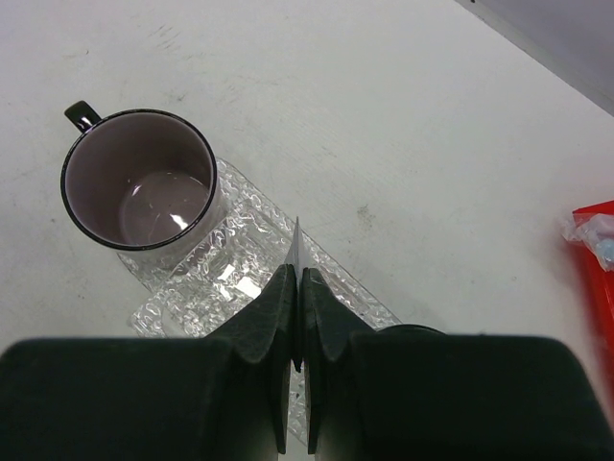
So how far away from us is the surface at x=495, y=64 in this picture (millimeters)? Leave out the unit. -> 383
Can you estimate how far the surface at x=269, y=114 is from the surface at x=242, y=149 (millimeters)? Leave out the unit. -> 42
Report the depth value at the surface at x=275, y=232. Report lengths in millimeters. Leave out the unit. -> 310
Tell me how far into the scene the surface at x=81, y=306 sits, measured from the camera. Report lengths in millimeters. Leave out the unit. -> 282
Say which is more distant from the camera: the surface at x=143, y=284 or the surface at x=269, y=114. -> surface at x=269, y=114
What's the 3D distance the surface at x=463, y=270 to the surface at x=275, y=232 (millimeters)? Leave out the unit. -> 163
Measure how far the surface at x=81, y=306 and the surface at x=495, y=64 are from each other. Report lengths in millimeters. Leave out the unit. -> 440
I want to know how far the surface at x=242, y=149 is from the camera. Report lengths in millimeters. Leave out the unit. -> 329
